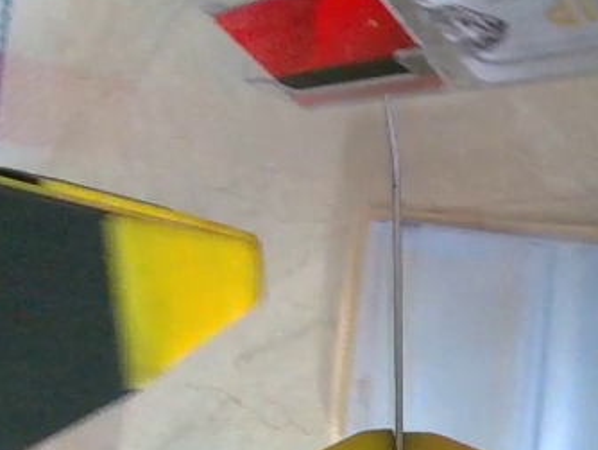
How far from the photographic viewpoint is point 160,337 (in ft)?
0.47

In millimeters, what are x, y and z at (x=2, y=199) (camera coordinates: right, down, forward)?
(-54, -5, 136)

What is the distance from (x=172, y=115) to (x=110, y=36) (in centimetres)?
11.2

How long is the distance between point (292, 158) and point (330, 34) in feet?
0.25

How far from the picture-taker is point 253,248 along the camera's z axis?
0.535 feet

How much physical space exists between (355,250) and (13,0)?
0.51m

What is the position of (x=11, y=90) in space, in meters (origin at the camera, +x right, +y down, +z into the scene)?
(-0.244, -0.116, 0.636)

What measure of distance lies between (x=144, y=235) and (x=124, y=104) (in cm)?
33.3

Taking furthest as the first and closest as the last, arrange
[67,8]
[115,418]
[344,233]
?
[67,8]
[115,418]
[344,233]

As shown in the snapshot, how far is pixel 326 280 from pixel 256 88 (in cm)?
10.6

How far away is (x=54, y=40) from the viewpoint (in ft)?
1.84

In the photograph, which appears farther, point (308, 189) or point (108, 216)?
point (308, 189)

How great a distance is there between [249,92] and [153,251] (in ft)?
0.71

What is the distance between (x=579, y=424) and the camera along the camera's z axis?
0.20 meters

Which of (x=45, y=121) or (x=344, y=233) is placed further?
(x=45, y=121)

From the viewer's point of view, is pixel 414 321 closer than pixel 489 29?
No

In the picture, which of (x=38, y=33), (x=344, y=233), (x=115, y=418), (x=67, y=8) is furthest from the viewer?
(x=38, y=33)

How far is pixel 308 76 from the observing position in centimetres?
28.2

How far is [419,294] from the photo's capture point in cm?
24.6

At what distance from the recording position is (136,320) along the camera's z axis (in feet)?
0.46

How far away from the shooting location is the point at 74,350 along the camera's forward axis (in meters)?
0.14

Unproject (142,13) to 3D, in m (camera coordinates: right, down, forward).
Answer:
(-0.096, -0.131, 0.447)

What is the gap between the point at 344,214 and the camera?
28.7 centimetres
